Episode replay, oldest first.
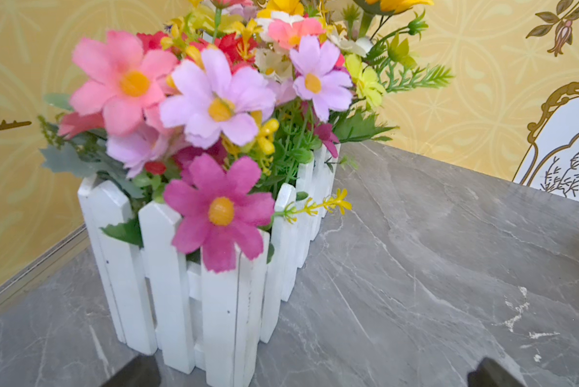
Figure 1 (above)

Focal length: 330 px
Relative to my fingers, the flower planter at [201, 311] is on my left.
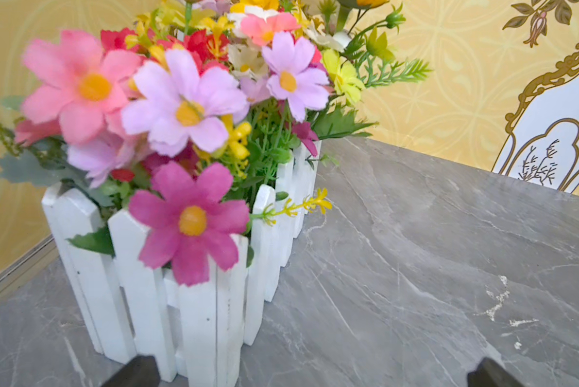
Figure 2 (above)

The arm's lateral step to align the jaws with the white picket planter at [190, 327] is 0.06 m left.
